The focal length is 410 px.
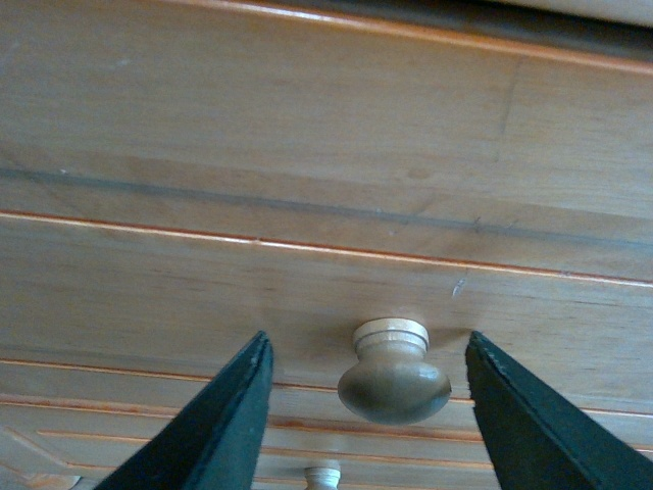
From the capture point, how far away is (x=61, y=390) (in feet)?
0.480

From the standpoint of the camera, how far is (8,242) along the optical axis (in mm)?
79

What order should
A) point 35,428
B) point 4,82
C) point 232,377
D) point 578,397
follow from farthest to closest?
point 35,428 > point 578,397 > point 232,377 > point 4,82

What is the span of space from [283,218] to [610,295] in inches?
2.77

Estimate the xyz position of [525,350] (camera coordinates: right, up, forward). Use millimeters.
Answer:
(51, -26, 104)

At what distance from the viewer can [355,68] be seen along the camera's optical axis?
51 millimetres

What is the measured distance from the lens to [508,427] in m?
0.079

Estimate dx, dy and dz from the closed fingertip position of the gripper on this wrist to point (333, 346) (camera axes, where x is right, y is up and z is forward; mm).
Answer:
(-6, -3, 5)

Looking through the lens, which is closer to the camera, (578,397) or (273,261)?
(273,261)

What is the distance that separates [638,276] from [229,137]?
8.1 cm

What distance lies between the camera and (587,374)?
0.114 m

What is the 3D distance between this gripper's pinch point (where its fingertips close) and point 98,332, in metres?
0.069

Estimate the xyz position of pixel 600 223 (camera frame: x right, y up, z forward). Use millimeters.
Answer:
(46, 5, 68)

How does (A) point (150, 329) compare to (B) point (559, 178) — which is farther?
(A) point (150, 329)

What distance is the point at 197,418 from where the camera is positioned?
0.225 feet

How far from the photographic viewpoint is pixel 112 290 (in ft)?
0.297

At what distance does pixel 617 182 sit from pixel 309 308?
0.204ft

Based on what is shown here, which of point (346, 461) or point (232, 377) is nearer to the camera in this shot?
point (232, 377)

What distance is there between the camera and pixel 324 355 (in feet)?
0.360

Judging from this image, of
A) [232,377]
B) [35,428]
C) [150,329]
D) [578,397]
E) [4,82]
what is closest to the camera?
[4,82]

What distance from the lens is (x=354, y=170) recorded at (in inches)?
2.44

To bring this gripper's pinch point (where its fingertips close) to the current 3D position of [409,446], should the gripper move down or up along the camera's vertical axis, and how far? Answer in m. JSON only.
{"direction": "down", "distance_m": 0.065}

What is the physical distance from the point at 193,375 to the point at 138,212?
7.3 centimetres

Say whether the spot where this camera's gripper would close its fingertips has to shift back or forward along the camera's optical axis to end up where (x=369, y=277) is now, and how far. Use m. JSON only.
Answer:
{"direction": "back", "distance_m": 0.018}

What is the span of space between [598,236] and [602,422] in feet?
0.357

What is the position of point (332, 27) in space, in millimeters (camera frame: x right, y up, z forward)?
(1, 26, 48)
